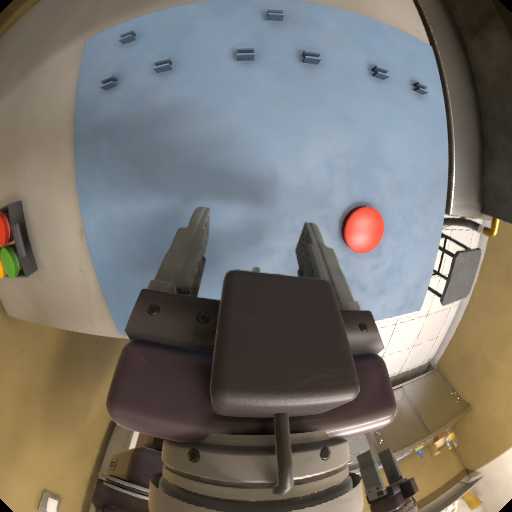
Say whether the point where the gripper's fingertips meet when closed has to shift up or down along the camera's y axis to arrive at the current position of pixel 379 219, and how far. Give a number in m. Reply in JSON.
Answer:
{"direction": "up", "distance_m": 0.020}

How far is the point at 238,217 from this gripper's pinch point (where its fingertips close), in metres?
0.050

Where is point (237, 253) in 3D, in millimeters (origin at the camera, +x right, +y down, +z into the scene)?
(-19, -3, 215)

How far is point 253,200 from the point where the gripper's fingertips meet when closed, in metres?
0.051

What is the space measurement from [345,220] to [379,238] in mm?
47

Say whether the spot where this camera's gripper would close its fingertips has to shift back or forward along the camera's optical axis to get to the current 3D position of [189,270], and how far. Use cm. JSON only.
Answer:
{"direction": "back", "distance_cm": 6.1}

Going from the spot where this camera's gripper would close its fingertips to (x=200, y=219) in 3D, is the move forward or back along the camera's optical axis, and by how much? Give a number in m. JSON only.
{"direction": "back", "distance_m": 0.027}

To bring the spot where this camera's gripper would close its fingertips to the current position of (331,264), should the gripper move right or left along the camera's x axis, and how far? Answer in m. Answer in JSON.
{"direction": "right", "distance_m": 0.044}

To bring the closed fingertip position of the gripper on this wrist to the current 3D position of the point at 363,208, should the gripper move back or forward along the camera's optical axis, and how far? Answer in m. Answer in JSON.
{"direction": "forward", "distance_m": 0.037}

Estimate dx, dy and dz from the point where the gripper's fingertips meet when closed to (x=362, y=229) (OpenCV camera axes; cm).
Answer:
(11.1, -0.8, 4.5)

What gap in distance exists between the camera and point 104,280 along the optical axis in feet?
0.716

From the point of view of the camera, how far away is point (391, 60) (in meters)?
0.136

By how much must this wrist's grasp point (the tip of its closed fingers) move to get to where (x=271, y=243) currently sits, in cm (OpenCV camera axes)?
(1.6, 0.7, 5.5)

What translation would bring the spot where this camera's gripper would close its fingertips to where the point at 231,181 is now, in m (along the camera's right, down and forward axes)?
(-0.022, -0.050, 0.031)

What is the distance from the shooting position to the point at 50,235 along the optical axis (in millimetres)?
198

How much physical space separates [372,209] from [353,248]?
0.152 ft

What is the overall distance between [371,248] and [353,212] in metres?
0.048

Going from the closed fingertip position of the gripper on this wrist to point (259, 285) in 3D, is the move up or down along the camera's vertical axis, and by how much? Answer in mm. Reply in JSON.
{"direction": "down", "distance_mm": 27}

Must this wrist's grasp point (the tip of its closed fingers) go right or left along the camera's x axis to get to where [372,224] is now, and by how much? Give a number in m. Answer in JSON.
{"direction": "right", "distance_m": 0.124}

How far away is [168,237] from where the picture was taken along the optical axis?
204mm
